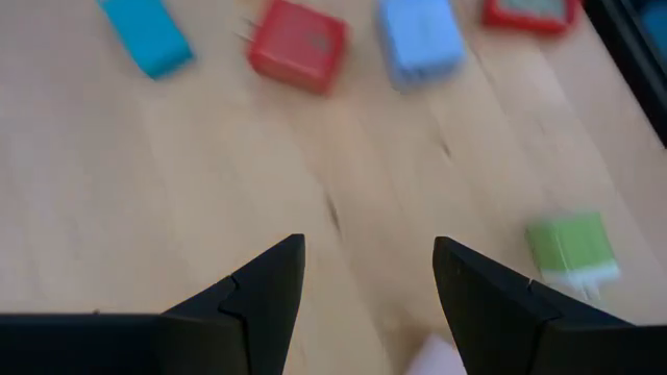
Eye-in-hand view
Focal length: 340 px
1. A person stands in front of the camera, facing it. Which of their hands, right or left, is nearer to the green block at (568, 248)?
left
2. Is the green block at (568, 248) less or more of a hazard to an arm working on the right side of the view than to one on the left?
more
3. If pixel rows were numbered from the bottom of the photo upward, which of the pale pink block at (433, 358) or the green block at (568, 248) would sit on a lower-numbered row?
the pale pink block
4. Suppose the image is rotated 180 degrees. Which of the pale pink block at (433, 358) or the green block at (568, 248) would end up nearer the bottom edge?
the green block
